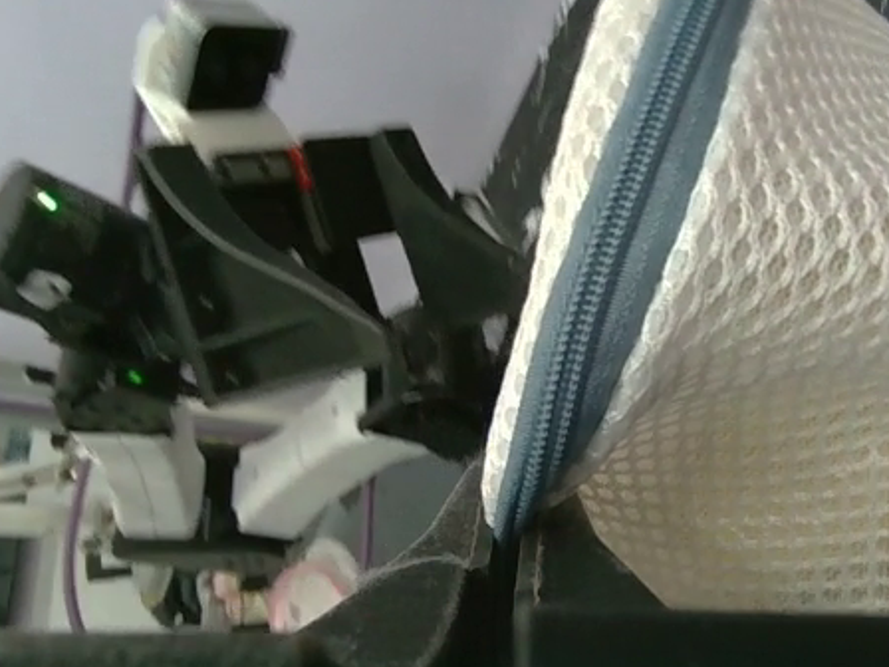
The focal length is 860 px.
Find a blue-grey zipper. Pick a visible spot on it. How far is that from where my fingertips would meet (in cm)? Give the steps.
Where the fingertips would meet: pixel (517, 482), depth ≈ 14.9 cm
Blue-grey zipper: pixel (628, 223), depth ≈ 9.9 cm
Forward = object depth - fingertip depth = 9.9 - 14.9 = -5.0 cm
Right of the fingertips ≈ 1.5 cm
Down from the fingertips ≈ -3.6 cm
Straight-line distance = √(forward² + right² + down²) = √((-5.0)² + 1.5² + (-3.6)²) = 6.3 cm
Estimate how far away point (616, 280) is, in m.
0.101
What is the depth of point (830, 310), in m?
0.111
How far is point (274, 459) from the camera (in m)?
0.595
